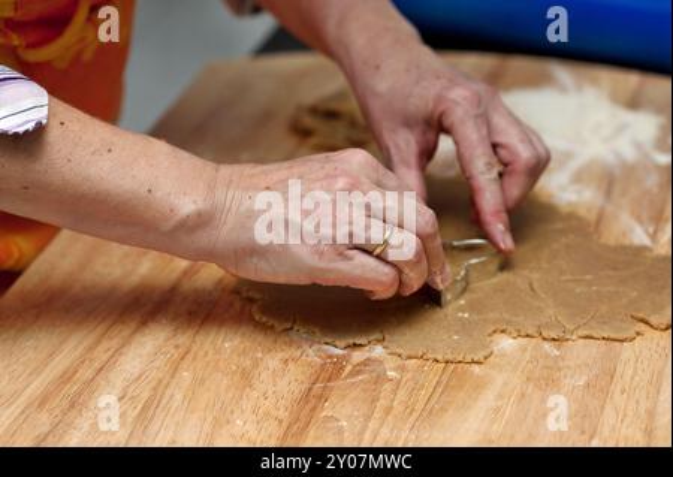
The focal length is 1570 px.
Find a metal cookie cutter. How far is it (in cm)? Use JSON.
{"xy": [470, 269], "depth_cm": 82.8}
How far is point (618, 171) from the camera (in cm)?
94.6
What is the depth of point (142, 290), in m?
0.832
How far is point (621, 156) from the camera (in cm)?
96.1
